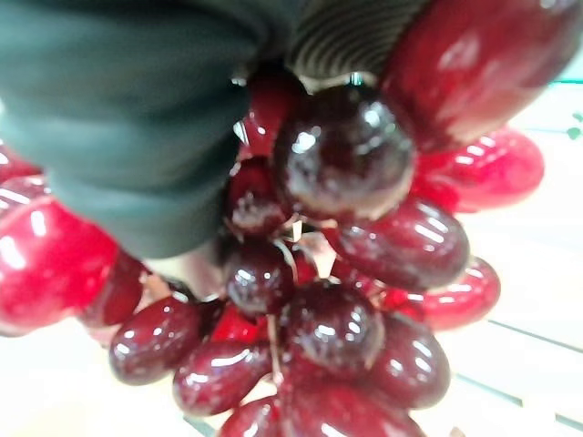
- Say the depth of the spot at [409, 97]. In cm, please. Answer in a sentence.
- In camera coordinates, the spot at [409, 97] has a depth of 5.9 centimetres.
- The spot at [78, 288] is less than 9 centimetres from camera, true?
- Yes.
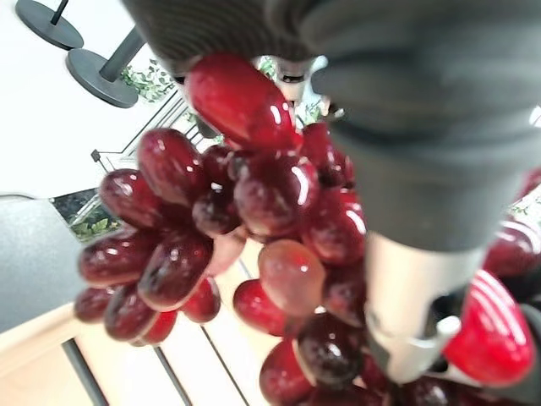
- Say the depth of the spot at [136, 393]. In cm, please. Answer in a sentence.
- In camera coordinates, the spot at [136, 393] has a depth of 27.2 centimetres.
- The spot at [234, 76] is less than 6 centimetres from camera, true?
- No.
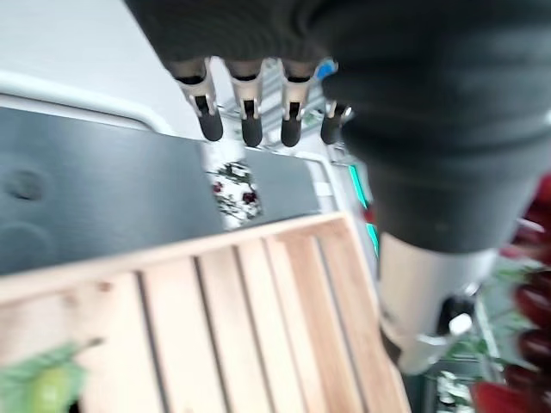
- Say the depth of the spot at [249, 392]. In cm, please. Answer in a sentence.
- In camera coordinates, the spot at [249, 392] has a depth of 34.8 centimetres.
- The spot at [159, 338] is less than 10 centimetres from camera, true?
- No.
